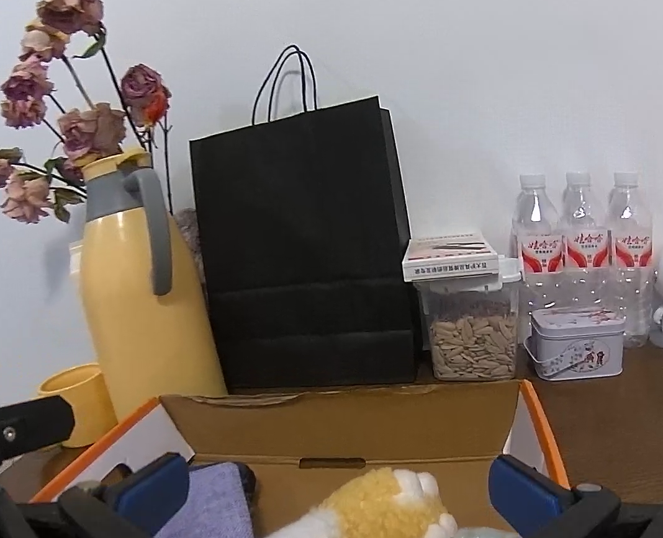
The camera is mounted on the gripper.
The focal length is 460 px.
the spot at column 112, row 35 range from camera (inches) = 26.1
the spot at column 92, row 137 distance from viewpoint (inches) = 18.6
depth at the spot at column 631, row 487 (inches) = 10.2
the spot at column 404, row 24 depth (inches) = 22.0
camera range to the spot at column 111, row 238 (inches) = 17.3
the spot at column 112, row 35 to the spot at column 460, row 320 straight line (inches) = 28.4
